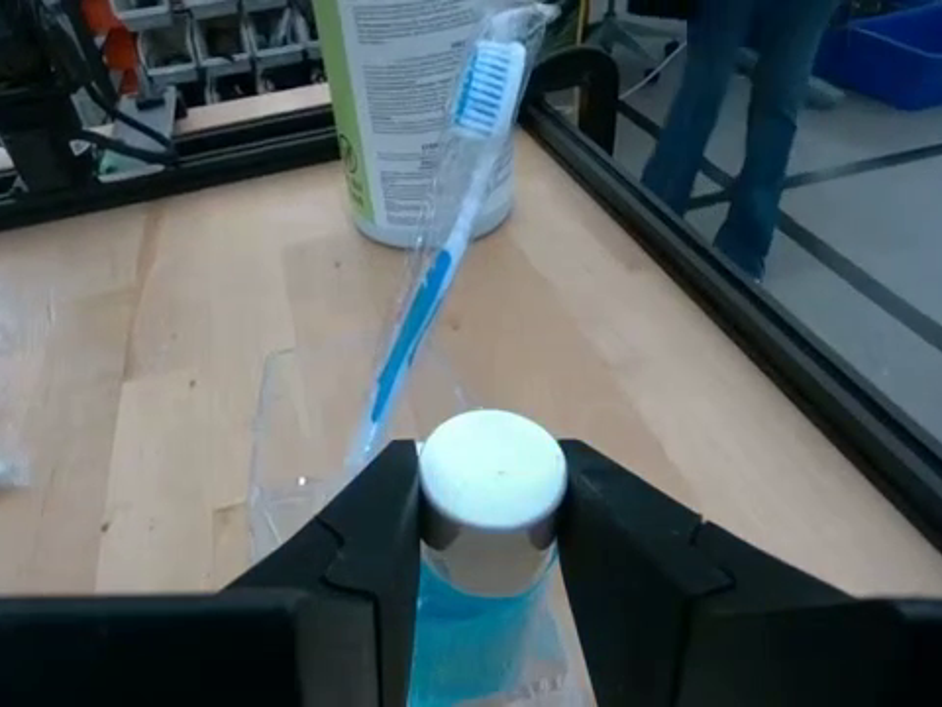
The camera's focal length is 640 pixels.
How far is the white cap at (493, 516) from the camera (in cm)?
9.3
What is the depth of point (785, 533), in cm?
23.3
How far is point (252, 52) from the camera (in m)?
1.847
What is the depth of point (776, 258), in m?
1.731
